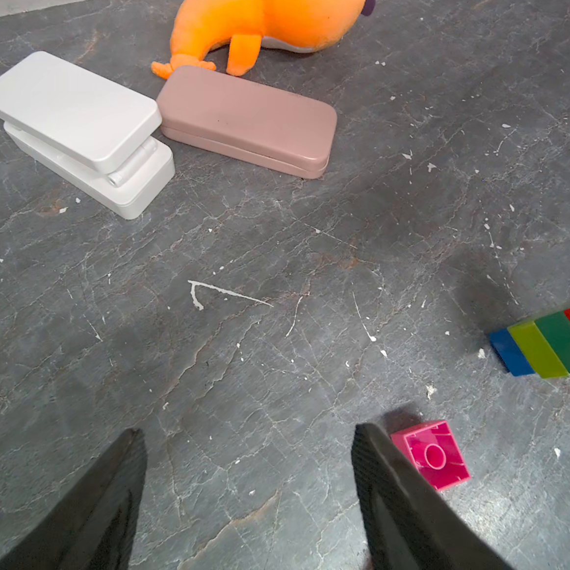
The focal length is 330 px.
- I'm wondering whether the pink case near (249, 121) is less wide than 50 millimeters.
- No
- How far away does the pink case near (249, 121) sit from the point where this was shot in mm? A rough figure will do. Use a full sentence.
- Looking through the camera, the pink case near (249, 121) is about 289 millimeters away.
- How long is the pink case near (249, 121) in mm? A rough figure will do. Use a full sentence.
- The physical length of the pink case near (249, 121) comes to roughly 158 millimeters.
